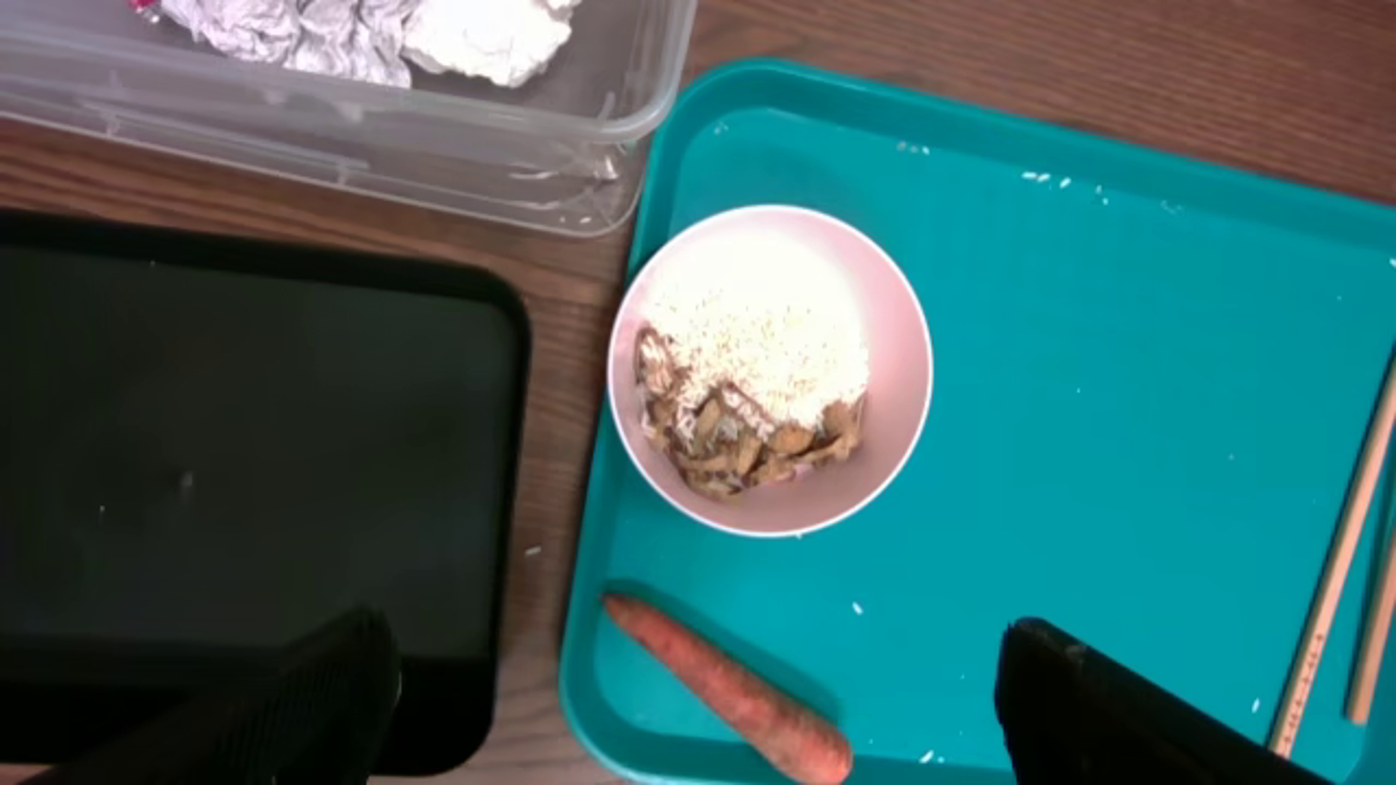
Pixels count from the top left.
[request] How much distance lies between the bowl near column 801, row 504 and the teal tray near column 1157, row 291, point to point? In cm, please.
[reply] 20.3
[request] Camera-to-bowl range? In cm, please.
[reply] 27.2
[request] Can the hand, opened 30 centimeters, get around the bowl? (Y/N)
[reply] Y
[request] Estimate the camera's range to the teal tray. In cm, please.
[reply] 32.7
